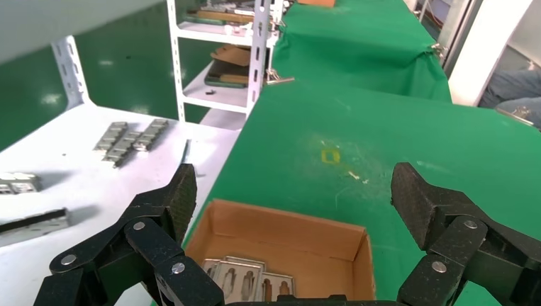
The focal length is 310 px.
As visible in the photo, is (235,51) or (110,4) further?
(235,51)

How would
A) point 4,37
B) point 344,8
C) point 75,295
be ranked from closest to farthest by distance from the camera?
point 75,295 → point 4,37 → point 344,8

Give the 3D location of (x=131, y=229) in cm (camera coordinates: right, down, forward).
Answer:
(-4.6, 2.6, 10.3)

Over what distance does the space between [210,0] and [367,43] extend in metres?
0.997

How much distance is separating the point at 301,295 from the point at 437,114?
562mm

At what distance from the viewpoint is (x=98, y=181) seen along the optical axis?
0.579 meters

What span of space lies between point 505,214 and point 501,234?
17.63 inches

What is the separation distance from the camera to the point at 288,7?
1.481 metres

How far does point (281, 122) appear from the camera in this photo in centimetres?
60.7

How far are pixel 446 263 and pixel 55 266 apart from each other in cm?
11.0

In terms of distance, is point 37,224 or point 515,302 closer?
point 515,302

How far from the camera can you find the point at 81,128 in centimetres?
70.7

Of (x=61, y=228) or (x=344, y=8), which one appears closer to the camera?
(x=61, y=228)

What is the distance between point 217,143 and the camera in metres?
0.694

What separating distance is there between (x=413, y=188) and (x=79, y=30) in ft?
0.617

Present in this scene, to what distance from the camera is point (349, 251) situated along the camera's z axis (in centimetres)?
34.4

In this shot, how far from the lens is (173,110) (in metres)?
2.165

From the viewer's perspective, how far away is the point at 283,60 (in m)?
1.295

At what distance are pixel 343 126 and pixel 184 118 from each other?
1.411 meters

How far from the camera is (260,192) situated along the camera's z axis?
0.444m

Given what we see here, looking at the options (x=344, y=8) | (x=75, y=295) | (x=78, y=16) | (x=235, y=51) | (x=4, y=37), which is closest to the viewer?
(x=75, y=295)

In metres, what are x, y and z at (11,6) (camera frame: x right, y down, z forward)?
(-0.106, -0.060, 0.126)

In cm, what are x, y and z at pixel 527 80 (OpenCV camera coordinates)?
(153.1, -43.4, 181.6)
